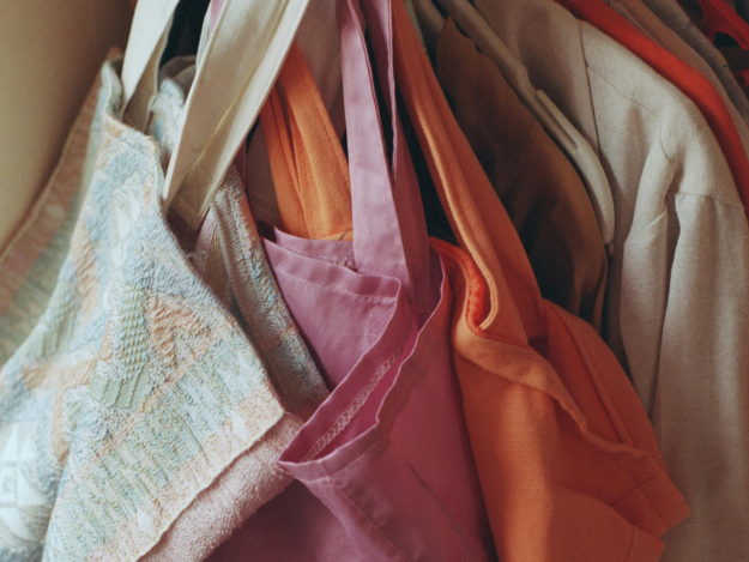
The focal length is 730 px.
Give me the depth of the orange fabric strap seen at (x=306, y=156). In inches, please. No need to be exact.

Estimated at 18 inches.

